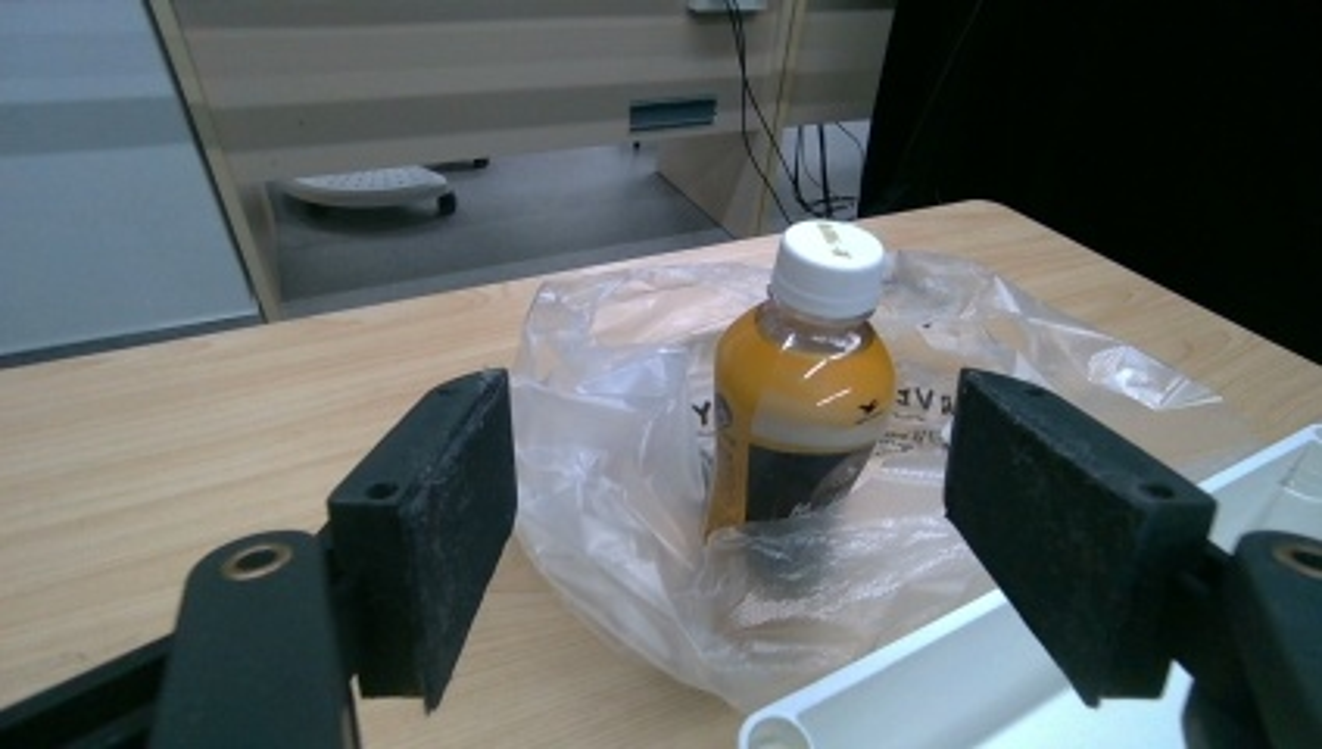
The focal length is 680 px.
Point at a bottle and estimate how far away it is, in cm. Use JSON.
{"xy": [802, 410], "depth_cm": 19.7}
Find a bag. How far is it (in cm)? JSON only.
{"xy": [625, 435], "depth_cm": 24.5}
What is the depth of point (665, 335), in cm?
35.1
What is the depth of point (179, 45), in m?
1.07
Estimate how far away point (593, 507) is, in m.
0.22
